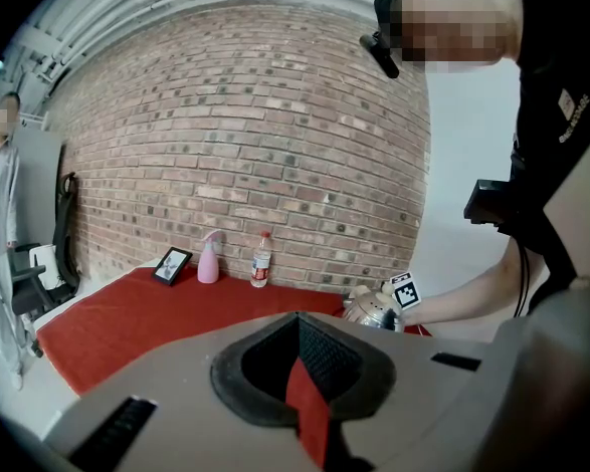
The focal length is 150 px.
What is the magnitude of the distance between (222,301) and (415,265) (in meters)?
0.879

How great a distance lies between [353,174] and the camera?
1.922ft

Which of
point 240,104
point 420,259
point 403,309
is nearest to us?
point 403,309

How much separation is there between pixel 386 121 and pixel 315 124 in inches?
13.88

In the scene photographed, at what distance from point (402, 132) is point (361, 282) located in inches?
30.18

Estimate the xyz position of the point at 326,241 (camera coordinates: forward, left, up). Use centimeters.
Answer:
(63.2, -13.2, -2.3)

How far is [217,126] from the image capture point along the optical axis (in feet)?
1.654

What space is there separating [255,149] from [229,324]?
616 mm

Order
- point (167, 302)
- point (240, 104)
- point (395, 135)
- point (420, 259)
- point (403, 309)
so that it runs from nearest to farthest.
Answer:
point (403, 309) → point (167, 302) → point (240, 104) → point (395, 135) → point (420, 259)

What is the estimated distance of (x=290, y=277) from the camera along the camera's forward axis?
2.130 ft

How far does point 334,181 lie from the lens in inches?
23.09

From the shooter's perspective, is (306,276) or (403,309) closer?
(403,309)

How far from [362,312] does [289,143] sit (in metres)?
0.606

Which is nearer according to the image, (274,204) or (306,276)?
(274,204)

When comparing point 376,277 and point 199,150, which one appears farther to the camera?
point 376,277

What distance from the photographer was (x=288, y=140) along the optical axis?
54.1 cm

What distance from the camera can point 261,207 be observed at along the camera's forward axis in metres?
0.586

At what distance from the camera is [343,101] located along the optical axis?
0.519m

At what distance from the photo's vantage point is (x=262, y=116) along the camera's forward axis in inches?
20.21

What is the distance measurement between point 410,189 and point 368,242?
34.4 cm

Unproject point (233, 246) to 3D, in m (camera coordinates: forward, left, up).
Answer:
(0.605, 0.256, -0.044)

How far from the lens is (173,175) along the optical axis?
52.5 cm

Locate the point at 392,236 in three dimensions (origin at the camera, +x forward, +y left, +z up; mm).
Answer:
(653, -465, -1)
